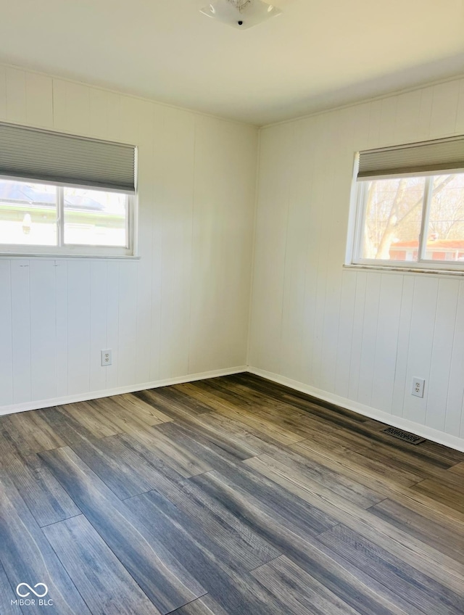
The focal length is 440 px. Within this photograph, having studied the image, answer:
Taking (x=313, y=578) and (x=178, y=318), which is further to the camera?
(x=178, y=318)

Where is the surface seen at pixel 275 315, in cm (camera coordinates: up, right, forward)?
(-8, 41, 416)

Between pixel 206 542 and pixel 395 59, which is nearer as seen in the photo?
pixel 206 542

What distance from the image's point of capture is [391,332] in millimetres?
3242

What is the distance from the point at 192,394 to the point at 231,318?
0.90m

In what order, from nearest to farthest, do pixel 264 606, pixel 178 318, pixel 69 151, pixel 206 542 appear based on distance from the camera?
1. pixel 264 606
2. pixel 206 542
3. pixel 69 151
4. pixel 178 318

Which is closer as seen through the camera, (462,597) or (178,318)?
(462,597)

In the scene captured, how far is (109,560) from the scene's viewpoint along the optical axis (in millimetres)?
1746

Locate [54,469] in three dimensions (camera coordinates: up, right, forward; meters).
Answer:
(-0.88, -0.97, 2.41)

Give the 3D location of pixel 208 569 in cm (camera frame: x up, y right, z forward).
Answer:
(-102, -9, 172)

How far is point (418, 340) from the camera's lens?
3090 mm

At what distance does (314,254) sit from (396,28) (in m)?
1.83

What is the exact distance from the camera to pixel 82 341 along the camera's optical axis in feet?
11.2

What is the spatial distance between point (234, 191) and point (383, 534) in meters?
3.07

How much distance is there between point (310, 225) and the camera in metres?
3.77

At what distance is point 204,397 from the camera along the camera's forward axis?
145 inches

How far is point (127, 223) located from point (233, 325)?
1423 mm

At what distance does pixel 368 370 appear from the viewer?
3414 mm

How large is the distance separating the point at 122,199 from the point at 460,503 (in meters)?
3.06

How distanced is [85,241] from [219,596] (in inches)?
103

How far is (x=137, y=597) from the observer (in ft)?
5.15

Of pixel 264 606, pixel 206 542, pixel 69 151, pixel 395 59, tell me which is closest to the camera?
pixel 264 606

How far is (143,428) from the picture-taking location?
9.83 ft
